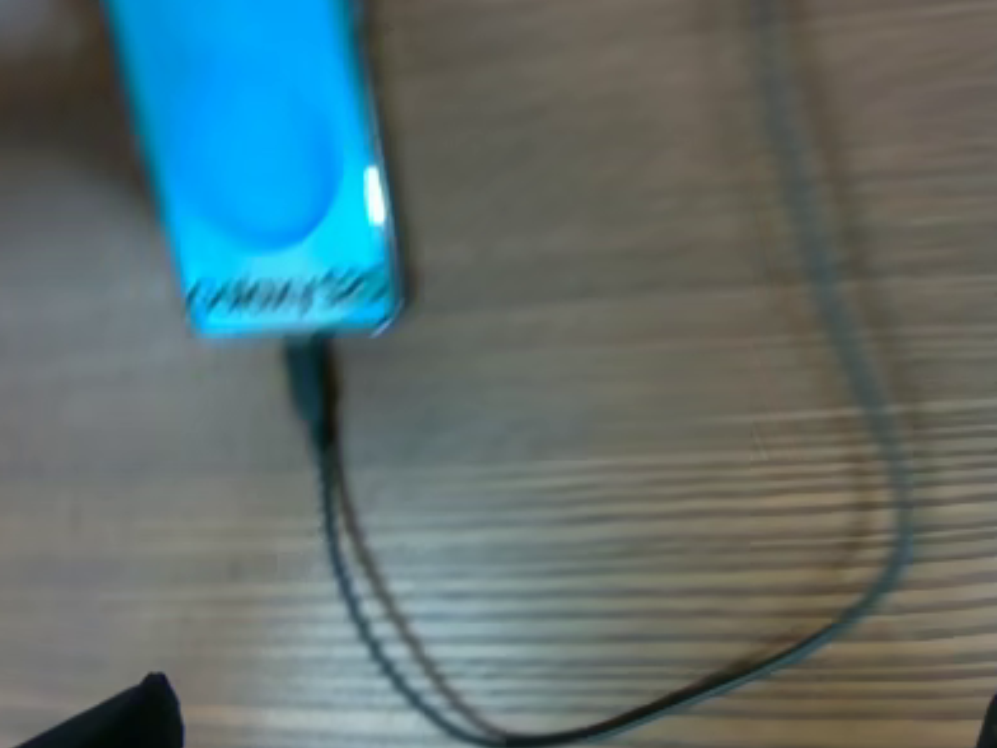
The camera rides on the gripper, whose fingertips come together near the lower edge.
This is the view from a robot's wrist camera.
- Relative to the gripper's current aim, how far over and up or down is the phone at (240, 39)? (in centimetres)
- Left by 9.1 cm, up by 7.4 cm
- how far forward must the claw go to be level with the phone at (240, 39)
(in centimetres)
- 16.7 cm
